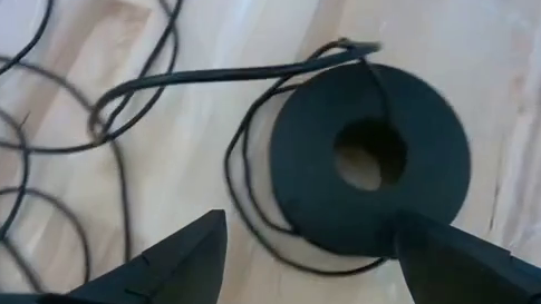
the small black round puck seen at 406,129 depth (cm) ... 12.2
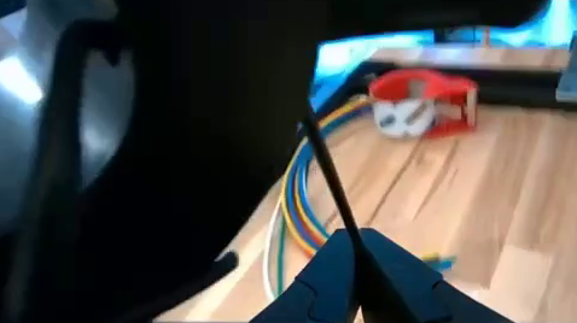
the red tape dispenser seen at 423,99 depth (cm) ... 47.5
